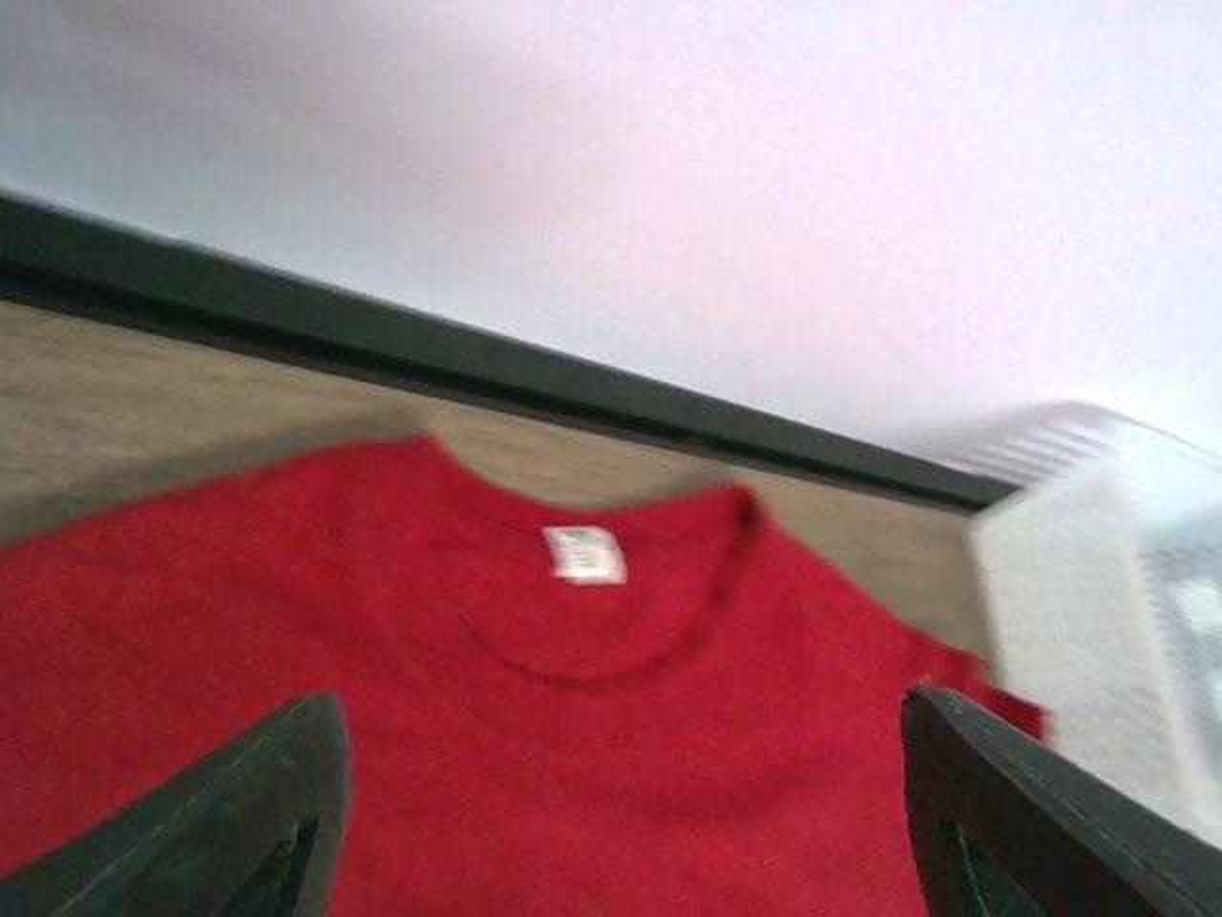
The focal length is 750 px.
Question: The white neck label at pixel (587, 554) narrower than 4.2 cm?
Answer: Yes

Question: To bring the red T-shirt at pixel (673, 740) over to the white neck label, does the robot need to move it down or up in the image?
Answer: Up

